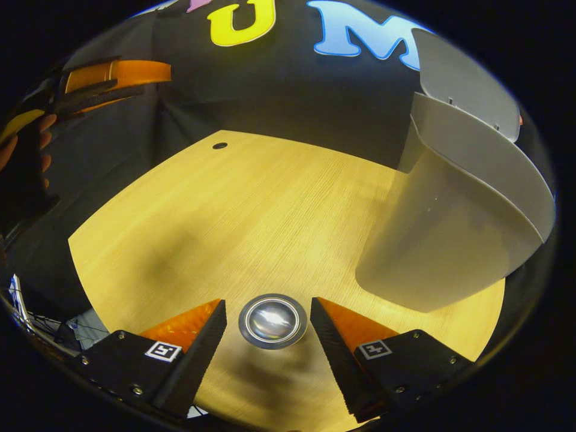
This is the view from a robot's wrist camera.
Q: Give the depth of the point at (x=341, y=168) relative to the camera. Use cm. Answer in JSON.
A: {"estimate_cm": 45.7}
Q: Estimate depth: the light wooden desktop @ (x=254, y=204). Use cm. Answer in JSON.
A: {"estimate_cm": 36.9}
Q: depth of the point at (x=265, y=156)
Use cm. Answer in JSON.
A: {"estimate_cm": 50.2}
Q: is the point at (x=133, y=323) more distant from the lens than the point at (x=423, y=261)
Answer in JSON.
A: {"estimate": true}
Q: please estimate depth for the point at (x=246, y=158)
Use cm. Answer in JSON.
A: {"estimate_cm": 49.8}
Q: Let me know whether the point at (x=231, y=169) is farther from the camera than 79 centimeters. Answer in JSON.
A: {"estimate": false}
Q: Give me the depth of the point at (x=333, y=162). Use cm. Answer in JSON.
A: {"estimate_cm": 47.7}
Q: Could you tell me how far apart the point at (x=265, y=156) and the light wooden desktop @ (x=254, y=204) really are? Use cm. Answer in JSON.
A: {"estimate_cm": 20.8}
